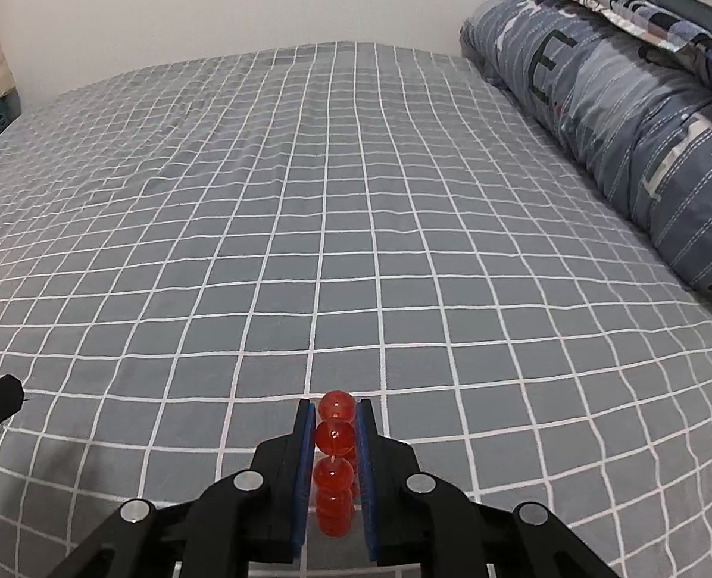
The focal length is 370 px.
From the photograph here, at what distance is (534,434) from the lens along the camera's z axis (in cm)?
20.7

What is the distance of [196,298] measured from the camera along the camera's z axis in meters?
0.29

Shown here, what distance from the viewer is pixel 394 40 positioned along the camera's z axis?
0.83 meters

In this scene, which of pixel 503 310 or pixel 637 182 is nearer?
pixel 503 310

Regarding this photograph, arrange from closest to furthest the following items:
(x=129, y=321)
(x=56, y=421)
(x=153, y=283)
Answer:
1. (x=56, y=421)
2. (x=129, y=321)
3. (x=153, y=283)

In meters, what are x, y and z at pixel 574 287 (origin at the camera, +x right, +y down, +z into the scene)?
(0.215, -0.006, 0.316)

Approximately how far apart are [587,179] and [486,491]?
55.7 cm

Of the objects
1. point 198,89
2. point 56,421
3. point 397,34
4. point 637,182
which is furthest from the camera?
point 397,34

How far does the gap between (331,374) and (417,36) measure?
3.181 ft

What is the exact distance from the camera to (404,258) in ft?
1.10

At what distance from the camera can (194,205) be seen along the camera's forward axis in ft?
1.30

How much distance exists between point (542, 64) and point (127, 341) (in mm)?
748

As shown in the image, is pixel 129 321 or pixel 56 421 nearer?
pixel 56 421

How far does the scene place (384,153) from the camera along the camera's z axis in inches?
19.86

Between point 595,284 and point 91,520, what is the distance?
1.532 ft

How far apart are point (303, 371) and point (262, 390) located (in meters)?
0.03

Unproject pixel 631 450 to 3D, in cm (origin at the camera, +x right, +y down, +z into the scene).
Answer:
(20.1, 10.9, 18.9)

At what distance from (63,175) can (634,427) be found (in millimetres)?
850

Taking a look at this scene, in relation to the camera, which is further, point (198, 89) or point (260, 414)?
point (198, 89)

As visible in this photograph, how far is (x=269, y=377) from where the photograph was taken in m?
0.24

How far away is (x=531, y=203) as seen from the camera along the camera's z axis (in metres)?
0.43

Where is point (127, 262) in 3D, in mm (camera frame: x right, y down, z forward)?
(-230, -31, 321)

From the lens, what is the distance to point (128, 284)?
298 millimetres
